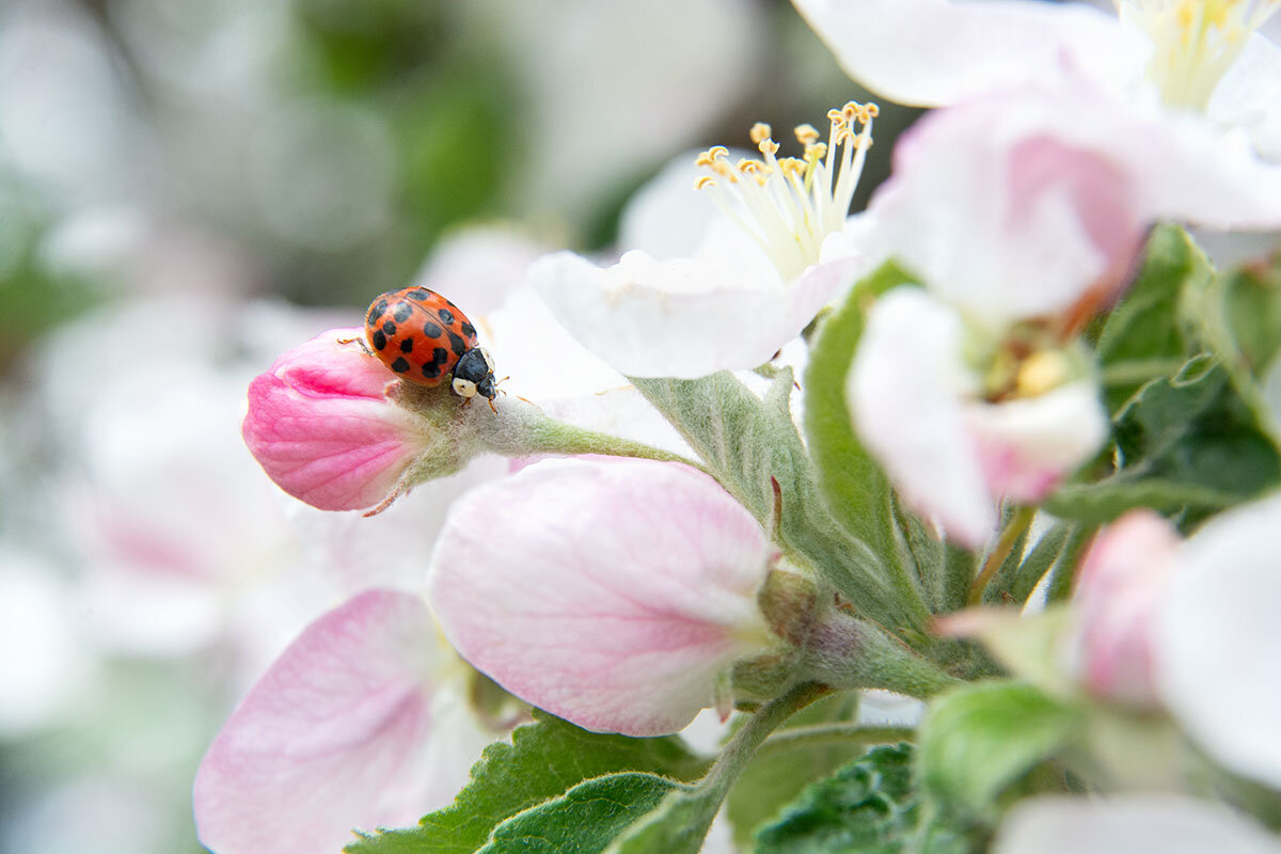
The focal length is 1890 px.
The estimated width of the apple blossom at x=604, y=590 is 1.2cm.
